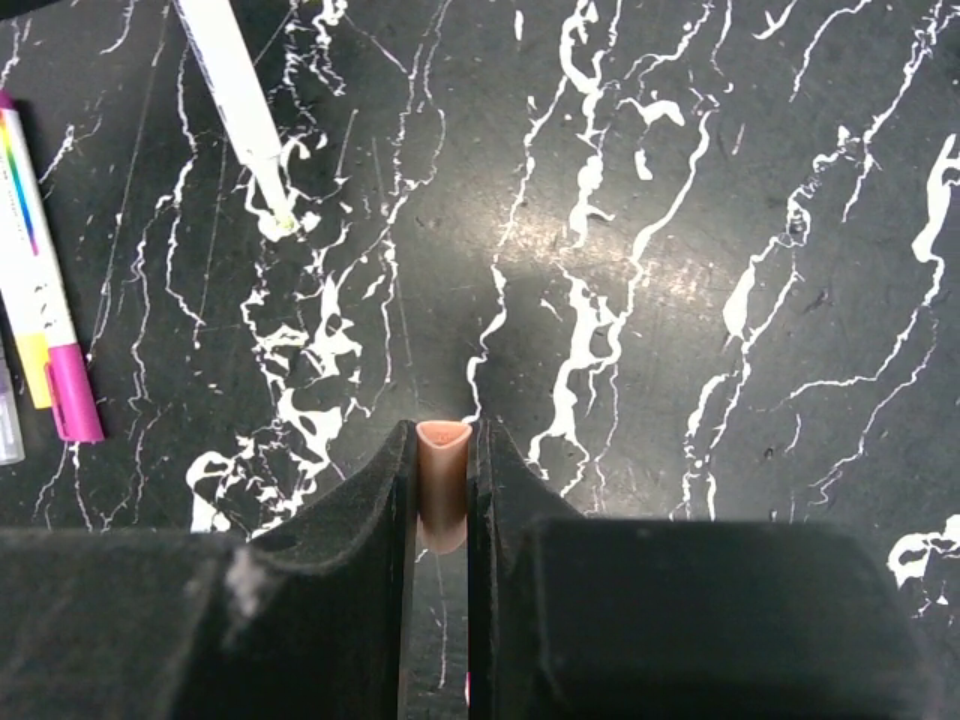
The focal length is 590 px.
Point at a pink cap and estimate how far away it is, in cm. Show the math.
Pixel: (75, 408)
Edges: (57, 346), (83, 442)
Apparent size = √((83 - 57)² + (442 - 346)²) = 99 px
Physical size ≈ 4.0 cm
Distance = focal length · physical size / apparent size = 590 · 4.0 / 99 = 23.8 cm
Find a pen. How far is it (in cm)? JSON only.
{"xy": [21, 206], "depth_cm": 22.8}
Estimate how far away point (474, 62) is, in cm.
22.0
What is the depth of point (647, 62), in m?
0.216
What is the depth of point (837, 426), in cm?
22.9
